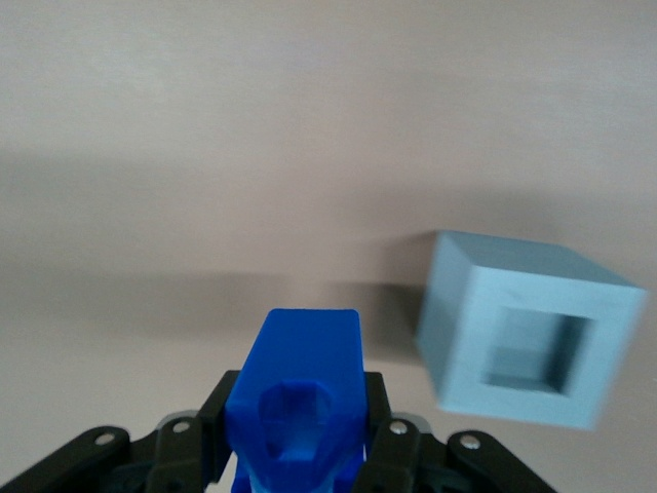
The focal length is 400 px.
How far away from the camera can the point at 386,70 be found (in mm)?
249

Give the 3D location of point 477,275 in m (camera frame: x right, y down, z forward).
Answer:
(0.075, 0.015, 0.205)

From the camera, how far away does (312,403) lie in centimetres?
13.9

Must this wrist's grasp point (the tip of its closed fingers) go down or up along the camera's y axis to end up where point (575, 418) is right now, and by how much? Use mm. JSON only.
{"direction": "down", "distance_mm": 47}

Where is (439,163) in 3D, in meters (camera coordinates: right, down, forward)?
(0.072, -0.056, 0.265)

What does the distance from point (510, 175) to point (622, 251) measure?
103 mm

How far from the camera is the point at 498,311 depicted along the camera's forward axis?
210 millimetres

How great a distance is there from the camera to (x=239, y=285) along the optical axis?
29.1 cm

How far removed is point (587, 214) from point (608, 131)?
0.055m

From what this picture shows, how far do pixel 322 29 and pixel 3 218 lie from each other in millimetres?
257

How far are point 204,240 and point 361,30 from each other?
17.4 cm

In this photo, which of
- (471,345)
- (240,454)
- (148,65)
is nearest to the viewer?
(240,454)

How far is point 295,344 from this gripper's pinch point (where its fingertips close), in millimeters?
18

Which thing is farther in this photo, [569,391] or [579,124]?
[579,124]

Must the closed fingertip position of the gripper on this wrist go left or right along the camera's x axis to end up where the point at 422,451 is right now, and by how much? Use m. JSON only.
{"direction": "right", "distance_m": 0.033}

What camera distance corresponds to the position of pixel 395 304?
295 millimetres

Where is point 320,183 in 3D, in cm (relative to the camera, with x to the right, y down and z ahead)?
(-0.8, -4.3, 27.0)

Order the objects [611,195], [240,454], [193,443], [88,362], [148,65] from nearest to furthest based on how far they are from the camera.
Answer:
[193,443]
[240,454]
[148,65]
[611,195]
[88,362]

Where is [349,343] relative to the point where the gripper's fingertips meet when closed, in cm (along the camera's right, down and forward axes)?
(1.7, -1.2, 1.4)

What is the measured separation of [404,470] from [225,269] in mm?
227

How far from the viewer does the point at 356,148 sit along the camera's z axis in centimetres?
26.3

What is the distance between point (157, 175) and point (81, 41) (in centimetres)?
9.1

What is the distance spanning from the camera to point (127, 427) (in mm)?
330

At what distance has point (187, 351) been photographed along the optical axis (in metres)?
0.308

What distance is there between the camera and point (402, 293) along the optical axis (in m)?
0.293

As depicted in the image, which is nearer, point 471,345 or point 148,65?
point 471,345

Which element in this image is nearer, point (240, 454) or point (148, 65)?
point (240, 454)
